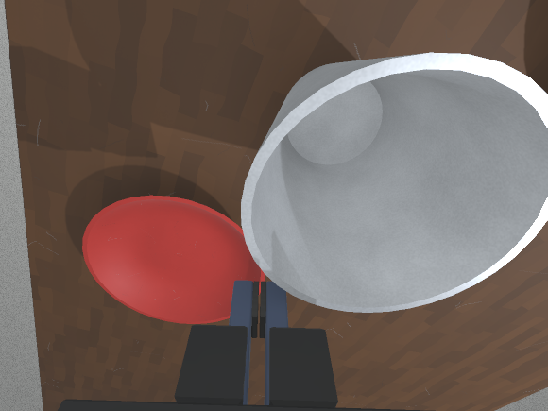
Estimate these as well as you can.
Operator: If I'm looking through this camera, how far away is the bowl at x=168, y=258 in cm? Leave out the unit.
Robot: 21.5
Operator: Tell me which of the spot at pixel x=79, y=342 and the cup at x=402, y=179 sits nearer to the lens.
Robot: cup at x=402, y=179
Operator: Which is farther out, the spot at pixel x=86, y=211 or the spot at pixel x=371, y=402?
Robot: spot at pixel x=371, y=402
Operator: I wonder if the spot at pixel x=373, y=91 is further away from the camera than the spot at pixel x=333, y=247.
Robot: yes
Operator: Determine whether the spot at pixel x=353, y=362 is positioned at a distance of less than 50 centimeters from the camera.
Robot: yes
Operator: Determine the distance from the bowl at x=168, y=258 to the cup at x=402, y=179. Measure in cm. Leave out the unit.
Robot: 17.5
